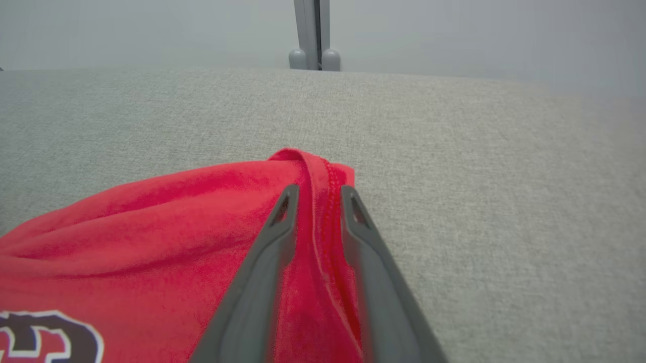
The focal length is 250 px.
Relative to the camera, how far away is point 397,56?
0.484 meters

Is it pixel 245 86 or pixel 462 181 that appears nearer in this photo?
pixel 462 181

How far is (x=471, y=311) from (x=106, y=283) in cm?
17.0

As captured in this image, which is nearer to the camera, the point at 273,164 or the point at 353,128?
the point at 273,164

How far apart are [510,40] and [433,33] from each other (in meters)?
0.135

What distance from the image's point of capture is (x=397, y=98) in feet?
0.716

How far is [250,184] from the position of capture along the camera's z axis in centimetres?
12.7

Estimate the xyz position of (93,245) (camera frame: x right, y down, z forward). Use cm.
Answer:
(-10.9, 3.2, 11.4)

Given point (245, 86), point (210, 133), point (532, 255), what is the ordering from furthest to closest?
point (245, 86), point (210, 133), point (532, 255)

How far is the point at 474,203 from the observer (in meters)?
0.147

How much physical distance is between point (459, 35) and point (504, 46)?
0.085m

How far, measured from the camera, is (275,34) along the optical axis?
48.9 centimetres

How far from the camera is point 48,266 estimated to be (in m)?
0.109

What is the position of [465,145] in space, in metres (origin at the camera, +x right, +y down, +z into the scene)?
(0.104, -0.024, 0.176)

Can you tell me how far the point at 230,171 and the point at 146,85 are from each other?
0.196 metres

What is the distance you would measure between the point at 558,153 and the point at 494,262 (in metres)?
0.110

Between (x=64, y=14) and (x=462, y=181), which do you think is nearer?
(x=462, y=181)

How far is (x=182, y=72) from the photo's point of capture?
264mm

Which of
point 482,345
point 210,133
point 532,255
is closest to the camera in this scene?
point 482,345

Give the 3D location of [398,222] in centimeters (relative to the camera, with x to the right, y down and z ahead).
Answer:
(4.4, 2.4, 14.0)

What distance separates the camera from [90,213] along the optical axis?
126 mm

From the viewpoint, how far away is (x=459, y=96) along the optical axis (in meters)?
0.218

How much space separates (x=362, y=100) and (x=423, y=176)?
94 mm
